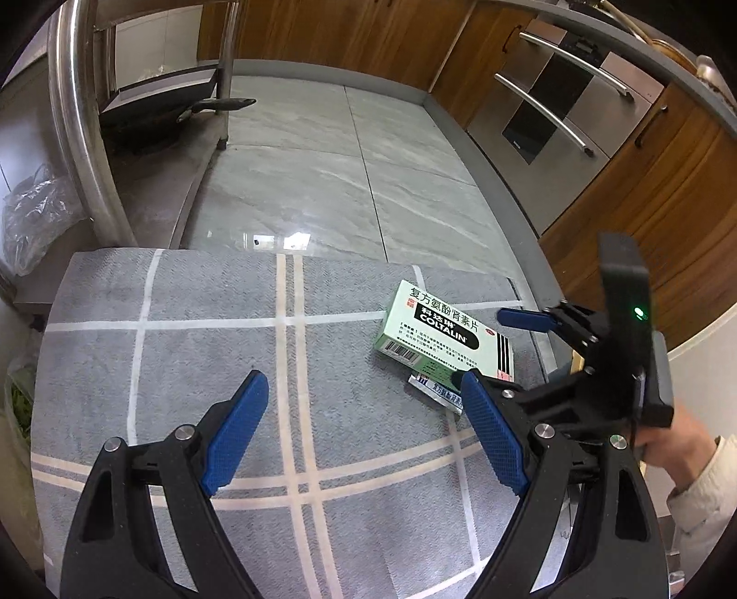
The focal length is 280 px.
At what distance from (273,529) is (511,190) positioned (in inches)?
37.79

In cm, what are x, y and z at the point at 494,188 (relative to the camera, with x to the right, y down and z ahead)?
(43.9, -38.8, 84.2)

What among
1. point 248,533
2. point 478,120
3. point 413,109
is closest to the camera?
point 248,533

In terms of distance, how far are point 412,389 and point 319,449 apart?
8.7 cm

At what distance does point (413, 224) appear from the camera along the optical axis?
682mm

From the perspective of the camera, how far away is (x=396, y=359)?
20.6 centimetres

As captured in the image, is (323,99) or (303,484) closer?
(303,484)

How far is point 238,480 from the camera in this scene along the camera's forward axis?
14.6cm

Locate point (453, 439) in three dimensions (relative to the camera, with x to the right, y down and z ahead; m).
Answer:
(0.072, 0.112, 0.204)

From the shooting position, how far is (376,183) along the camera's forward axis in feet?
2.377

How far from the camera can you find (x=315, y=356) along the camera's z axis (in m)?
0.207

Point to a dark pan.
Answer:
[152, 115]

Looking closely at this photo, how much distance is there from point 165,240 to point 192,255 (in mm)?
195

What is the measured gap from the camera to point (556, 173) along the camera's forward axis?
581mm

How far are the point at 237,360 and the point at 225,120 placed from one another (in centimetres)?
65.8

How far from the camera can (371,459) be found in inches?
7.11

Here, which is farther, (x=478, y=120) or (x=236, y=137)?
(x=478, y=120)

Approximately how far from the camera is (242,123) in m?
0.717
